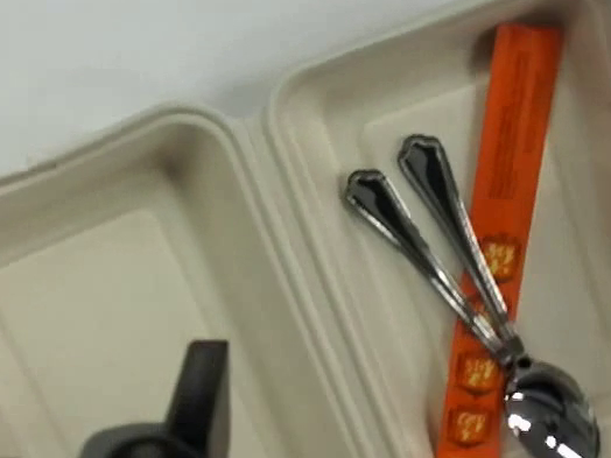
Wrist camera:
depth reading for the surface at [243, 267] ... 36.3 cm
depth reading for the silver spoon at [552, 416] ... 38.3 cm
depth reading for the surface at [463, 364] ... 38.3 cm
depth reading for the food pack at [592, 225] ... 37.5 cm
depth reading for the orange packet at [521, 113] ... 35.7 cm
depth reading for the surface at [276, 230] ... 35.1 cm
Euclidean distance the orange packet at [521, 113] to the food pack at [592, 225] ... 6.1 cm
